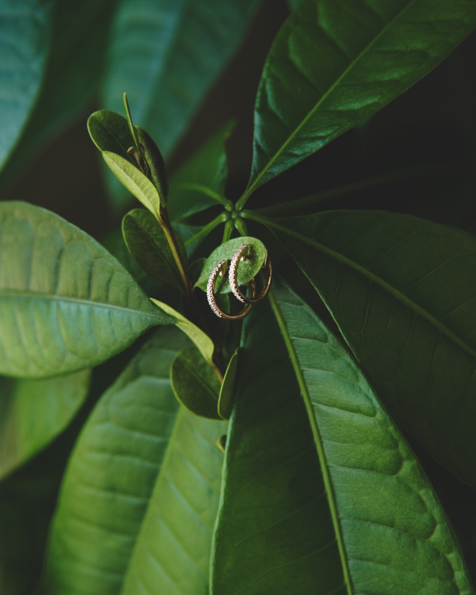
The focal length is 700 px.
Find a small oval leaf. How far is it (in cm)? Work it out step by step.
Pixel: (151, 247)
Opposite edges: (128, 212), (181, 290)
Apparent size = sqrt((181 - 128)^2 + (290 - 212)^2) = 94 px
Actual size ≈ 2.9 cm
Distance from the camera = focal length * actual size / apparent size = 700 * 2.9 / 94 = 21.6 cm
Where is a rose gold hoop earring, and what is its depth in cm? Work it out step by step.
Pixel: (234, 283)
Opposite edges: (241, 245), (253, 303)
Apparent size = sqrt((253 - 241)^2 + (303 - 245)^2) = 59 px
Actual size ≈ 1.6 cm
Distance from the camera = focal length * actual size / apparent size = 700 * 1.6 / 59 = 19.0 cm
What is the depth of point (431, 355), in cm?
21.4
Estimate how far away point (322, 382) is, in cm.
21.6
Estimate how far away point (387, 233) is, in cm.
21.6
